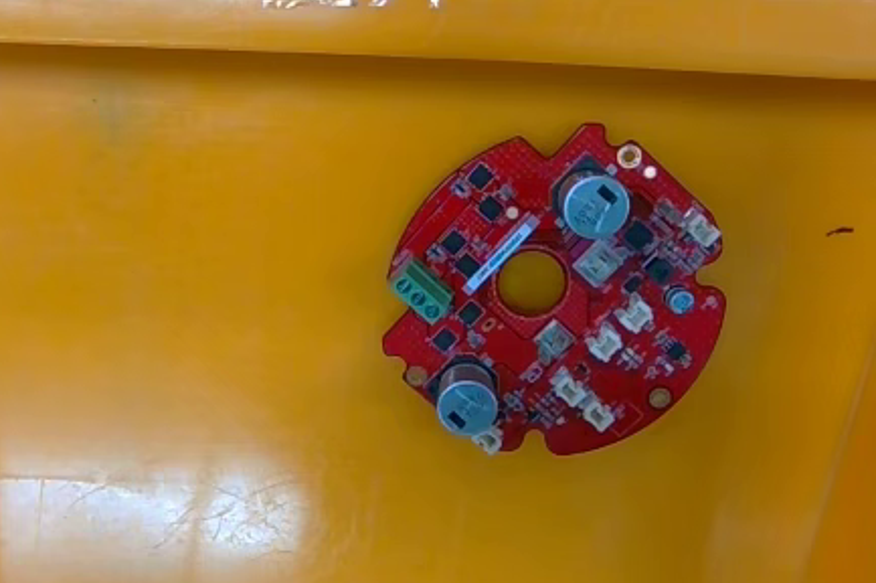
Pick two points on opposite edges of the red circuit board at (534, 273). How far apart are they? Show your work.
True size ≈ 9.0 cm
Edges: (427, 200), (692, 382)
Size in pixels = √((692 − 427)² + (382 − 200)²) = 321 px
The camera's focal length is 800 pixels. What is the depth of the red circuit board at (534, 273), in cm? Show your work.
Distance from the camera = focal length × true size ÷ size in pixels = 800 × 9.0 ÷ 321 = 22.4 cm
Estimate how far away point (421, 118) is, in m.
0.210
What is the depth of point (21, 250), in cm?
22.0
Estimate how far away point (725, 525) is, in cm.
26.1
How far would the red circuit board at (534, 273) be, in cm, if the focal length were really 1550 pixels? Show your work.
Distance from the camera = focal length × true size ÷ size in pixels = 1550 × 9.0 ÷ 321 = 43.5 cm
